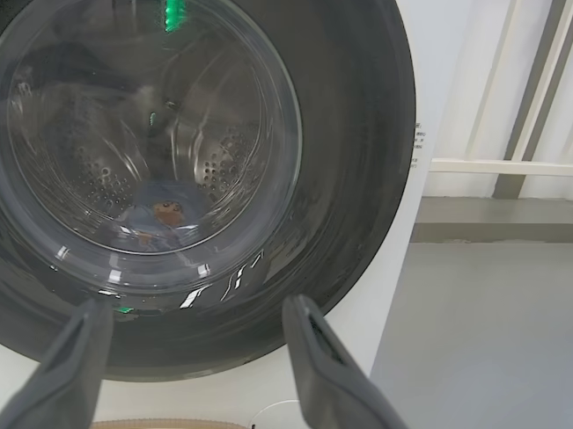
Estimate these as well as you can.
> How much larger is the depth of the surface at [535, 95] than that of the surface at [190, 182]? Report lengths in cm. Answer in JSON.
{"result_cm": 92.8}
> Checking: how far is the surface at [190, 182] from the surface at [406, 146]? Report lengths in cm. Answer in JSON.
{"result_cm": 19.1}
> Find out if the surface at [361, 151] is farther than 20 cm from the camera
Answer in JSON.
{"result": true}
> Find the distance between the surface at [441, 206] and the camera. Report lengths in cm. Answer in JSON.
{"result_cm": 139.9}
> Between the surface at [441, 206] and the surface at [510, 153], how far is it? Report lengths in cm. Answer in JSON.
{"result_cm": 25.8}
